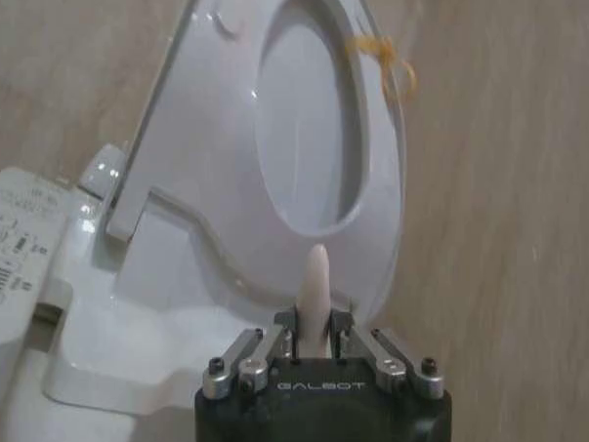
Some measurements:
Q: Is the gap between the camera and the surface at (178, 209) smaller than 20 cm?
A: No.
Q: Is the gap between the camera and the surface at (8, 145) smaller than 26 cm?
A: No.
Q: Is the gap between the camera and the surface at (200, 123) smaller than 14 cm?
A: No.
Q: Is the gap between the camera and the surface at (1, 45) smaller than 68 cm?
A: Yes.
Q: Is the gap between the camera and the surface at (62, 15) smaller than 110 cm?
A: Yes.
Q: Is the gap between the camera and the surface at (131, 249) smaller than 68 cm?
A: Yes.
